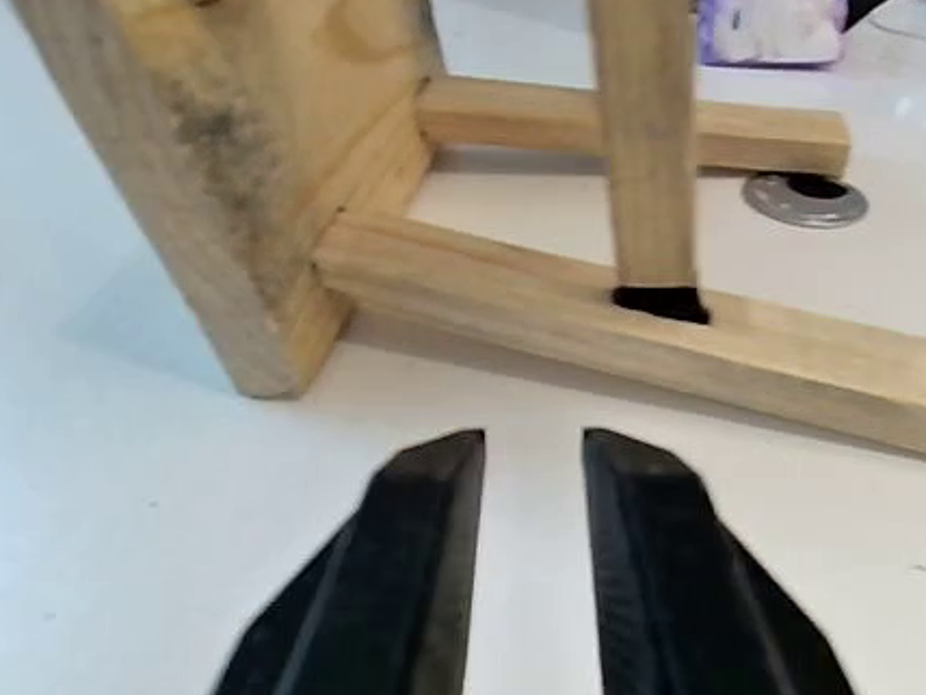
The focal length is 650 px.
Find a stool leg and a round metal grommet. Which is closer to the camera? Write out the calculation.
Stool leg: pixel (658, 115), depth ≈ 17.3 cm
Round metal grommet: pixel (797, 198), depth ≈ 32.3 cm
Comparison: 17.3 < 32.3
Closer: stool leg
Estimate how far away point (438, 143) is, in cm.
36.0
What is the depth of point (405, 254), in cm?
21.9
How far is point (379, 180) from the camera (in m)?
0.28
